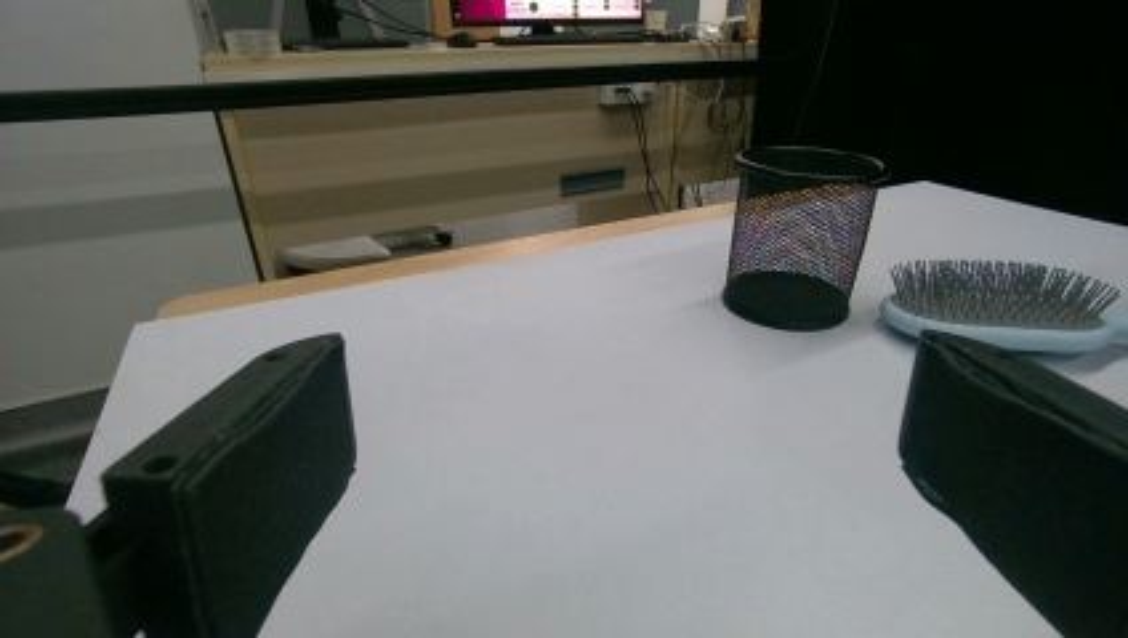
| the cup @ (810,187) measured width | 7.6 cm. |
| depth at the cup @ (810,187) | 32.1 cm. |
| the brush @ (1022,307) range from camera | 34.2 cm. |
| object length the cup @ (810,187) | 12.0 cm. |
